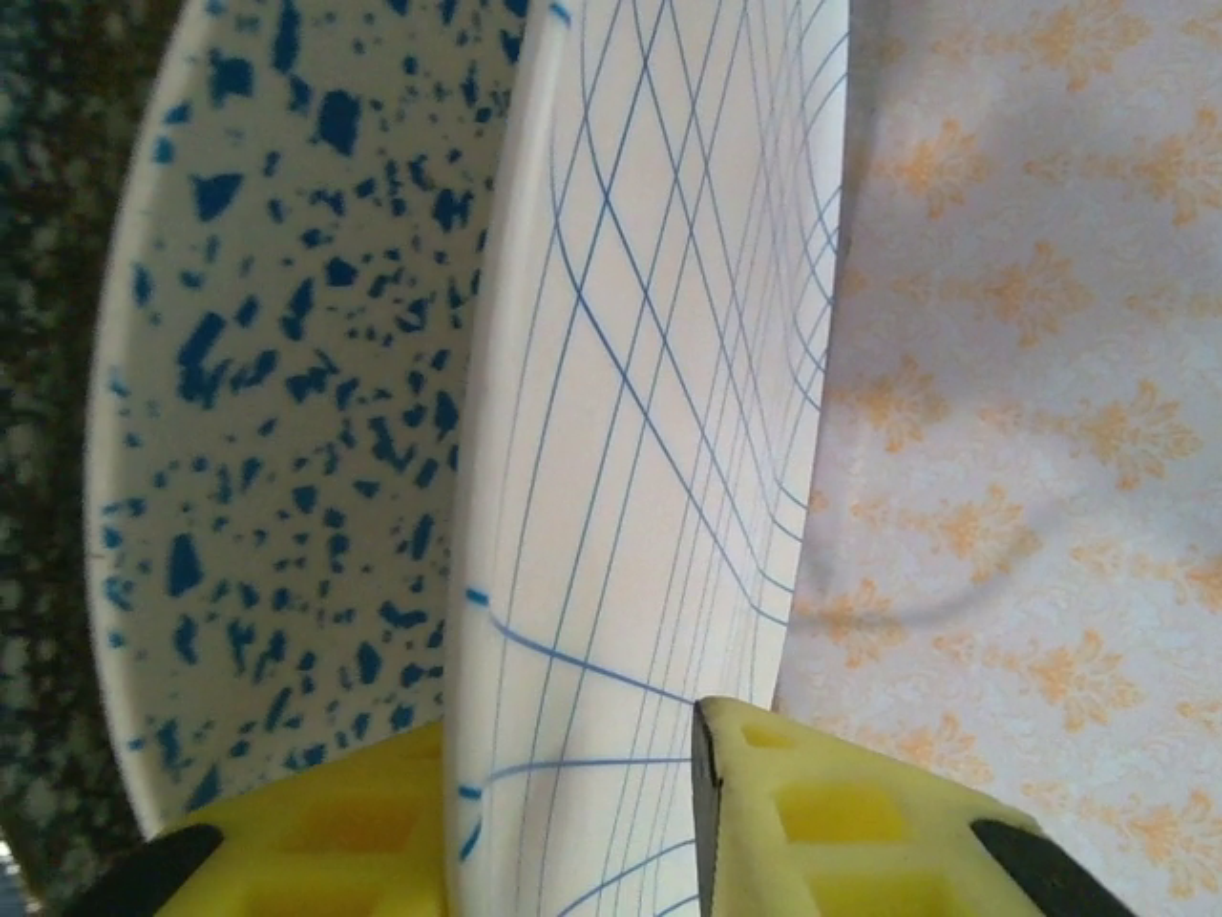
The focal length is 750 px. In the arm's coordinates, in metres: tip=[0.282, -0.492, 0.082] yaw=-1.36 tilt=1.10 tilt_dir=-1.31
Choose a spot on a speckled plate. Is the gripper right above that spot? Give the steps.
Speckled plate: pixel (289, 383)
Going straight down, the gripper lands at: (364, 646)
Error right in the picture ≈ -0.005 m
Error up in the picture ≈ 0.043 m
Picture right, in the arm's axes = (cos(yaw), sin(yaw)) = (cos(-1.36), sin(-1.36)) = (0.209, -0.978)
Picture up, in the arm's axes = (-sin(yaw), cos(yaw)) = (0.978, 0.209)
Move = error right * picture right + error up * picture up = -0.005 * (0.209, -0.978) + 0.043 * (0.978, 0.209) = (0.041, 0.014) m
Target = tip + move = (0.282, -0.492) + (0.041, 0.014) = (0.323, -0.478) m
Length of the move = sqrt(0.041^2 + 0.014^2) = 0.043 m
Lined up (within 0.02 m)? 0.043 >= 0.02, so no
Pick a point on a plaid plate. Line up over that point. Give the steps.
Plaid plate: pixel (650, 383)
Going straight down, the gripper lands at: (364, 646)
Error right in the picture ≈ 0.032 m
Error up in the picture ≈ 0.036 m
Picture right, in the arm's axes = (cos(yaw), sin(yaw)) = (cos(-1.36), sin(-1.36)) = (0.209, -0.978)
Picture up, in the arm's axes = (-sin(yaw), cos(yaw)) = (0.978, 0.209)
Move = error right * picture right + error up * picture up = 0.032 * (0.209, -0.978) + 0.036 * (0.978, 0.209) = (0.042, -0.024) m
Target = tip + move = (0.282, -0.492) + (0.042, -0.024) = (0.324, -0.516) m
Length of the move = sqrt(0.042^2 + (-0.024)^2) = 0.048 m
Lined up to begin with (within 0.02 m)? 0.048 >= 0.02, so no
